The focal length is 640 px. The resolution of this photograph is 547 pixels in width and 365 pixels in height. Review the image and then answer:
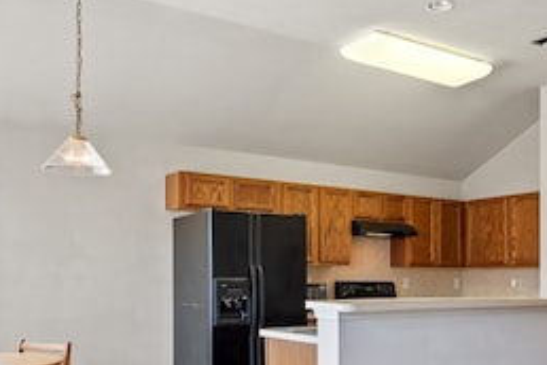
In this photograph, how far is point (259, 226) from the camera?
5.34 meters

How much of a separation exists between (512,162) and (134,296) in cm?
440

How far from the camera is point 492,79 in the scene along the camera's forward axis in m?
5.73

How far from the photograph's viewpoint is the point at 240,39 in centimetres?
489

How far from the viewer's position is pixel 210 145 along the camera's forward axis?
5.98 m

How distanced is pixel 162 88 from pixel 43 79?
86 cm

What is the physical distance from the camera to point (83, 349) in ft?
17.1

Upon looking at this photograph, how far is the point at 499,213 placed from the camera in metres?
7.15

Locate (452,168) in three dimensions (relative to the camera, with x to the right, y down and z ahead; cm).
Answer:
(208, -13, 744)

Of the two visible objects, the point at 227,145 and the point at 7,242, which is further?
the point at 227,145

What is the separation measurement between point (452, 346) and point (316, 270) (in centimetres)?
319

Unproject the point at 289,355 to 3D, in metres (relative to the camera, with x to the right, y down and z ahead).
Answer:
(0.09, 1.01, 3.63)

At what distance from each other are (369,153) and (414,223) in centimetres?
102

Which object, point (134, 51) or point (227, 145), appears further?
point (227, 145)

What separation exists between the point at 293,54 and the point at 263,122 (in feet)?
2.80

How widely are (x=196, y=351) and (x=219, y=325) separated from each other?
352 millimetres

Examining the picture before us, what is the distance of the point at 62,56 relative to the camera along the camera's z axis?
4686mm

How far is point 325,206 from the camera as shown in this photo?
647cm

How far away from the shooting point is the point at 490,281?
7.36 metres

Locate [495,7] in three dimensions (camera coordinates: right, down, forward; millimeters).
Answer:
(1405, -1080, 4196)
